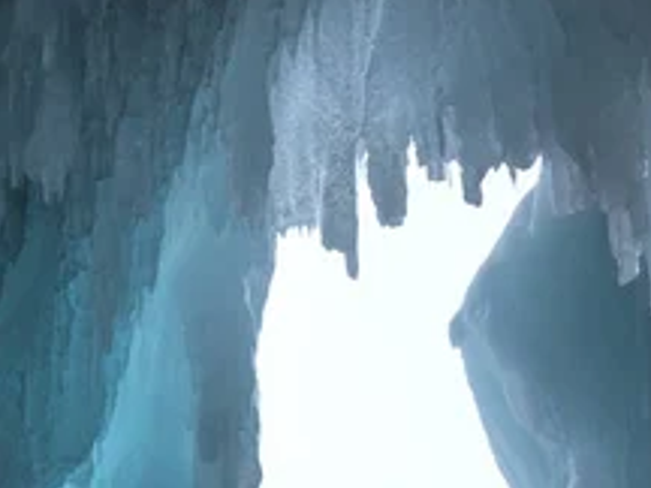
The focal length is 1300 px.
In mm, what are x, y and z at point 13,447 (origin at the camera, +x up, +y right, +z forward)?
(-910, -1364, 6063)

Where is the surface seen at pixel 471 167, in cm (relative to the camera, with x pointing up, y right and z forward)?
(28, 53, 468)

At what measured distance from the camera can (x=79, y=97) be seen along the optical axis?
493 cm

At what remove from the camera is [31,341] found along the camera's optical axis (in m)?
5.92

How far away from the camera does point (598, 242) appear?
7.60 m

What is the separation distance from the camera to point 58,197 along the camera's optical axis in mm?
5214

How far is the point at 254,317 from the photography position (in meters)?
5.89

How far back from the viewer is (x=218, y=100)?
5.17 metres

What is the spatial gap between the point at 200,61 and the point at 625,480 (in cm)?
389

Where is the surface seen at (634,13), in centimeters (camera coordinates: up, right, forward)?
(74, 98, 410)

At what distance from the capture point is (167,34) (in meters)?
4.92

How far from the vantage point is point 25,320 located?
5853mm

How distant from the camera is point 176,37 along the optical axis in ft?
16.2

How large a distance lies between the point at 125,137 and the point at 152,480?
2655mm

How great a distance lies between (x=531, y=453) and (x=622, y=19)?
529 cm
